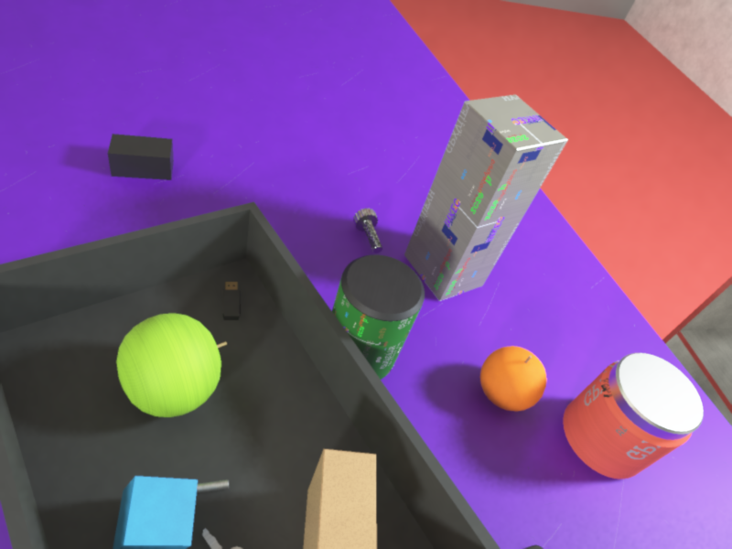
the spot at pixel 375,24 distance to camera:
1072 millimeters
the jar located at 632,415 distance from viewpoint:
449 millimeters
the box located at 481,192 observed depth:
507 millimeters
